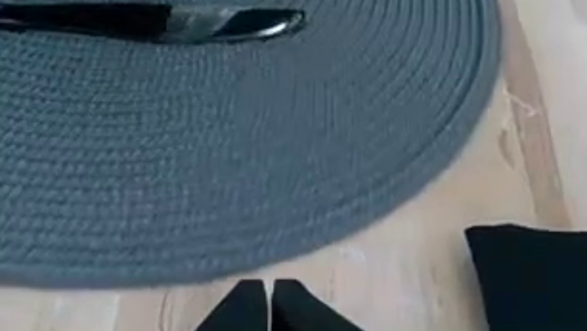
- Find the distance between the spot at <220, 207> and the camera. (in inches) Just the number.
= 7.6
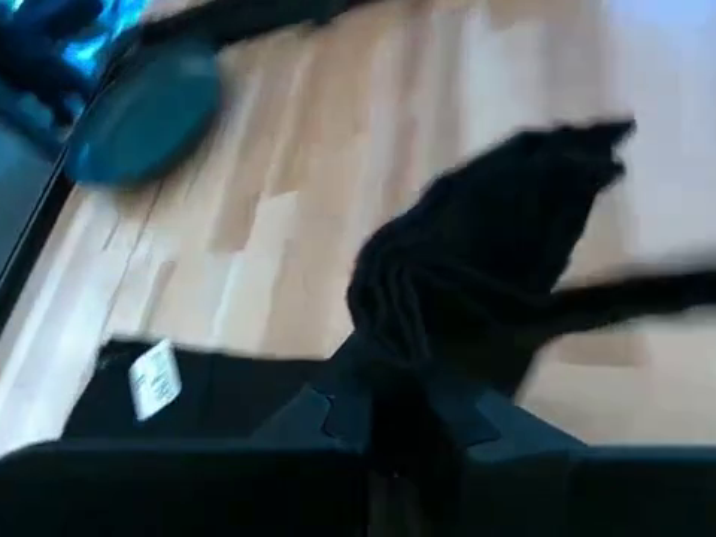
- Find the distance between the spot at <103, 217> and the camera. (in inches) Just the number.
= 18.4
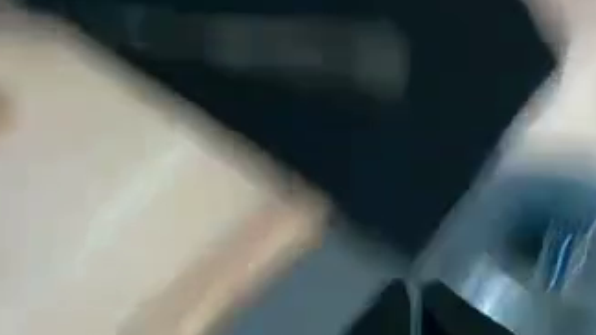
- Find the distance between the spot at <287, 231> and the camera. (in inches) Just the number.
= 8.9
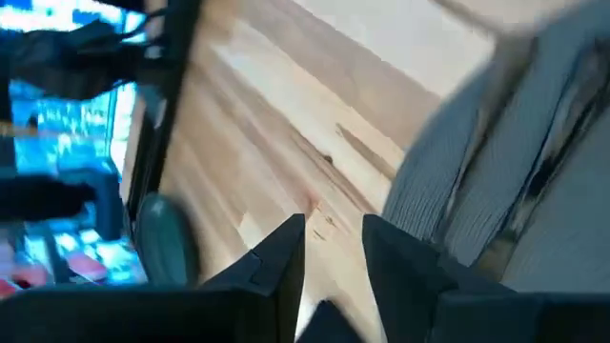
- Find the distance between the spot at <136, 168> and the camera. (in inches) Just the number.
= 23.3
